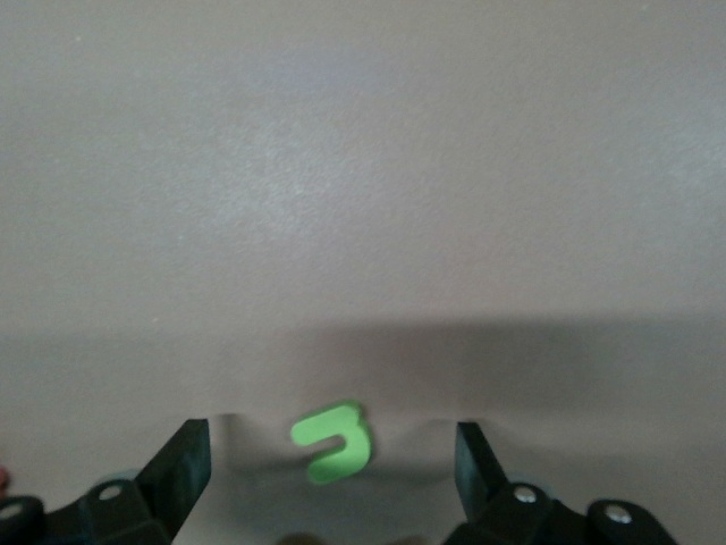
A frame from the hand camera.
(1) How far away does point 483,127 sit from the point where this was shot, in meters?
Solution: Approximately 0.151 m.
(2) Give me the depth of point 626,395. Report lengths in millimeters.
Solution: Approximately 149 mm.
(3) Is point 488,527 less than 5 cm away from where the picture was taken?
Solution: No.
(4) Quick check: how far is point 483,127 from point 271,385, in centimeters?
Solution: Approximately 11.8 cm.
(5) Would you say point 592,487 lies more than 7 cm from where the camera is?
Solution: Yes.
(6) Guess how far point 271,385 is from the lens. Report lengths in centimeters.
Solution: Approximately 15.8 cm.
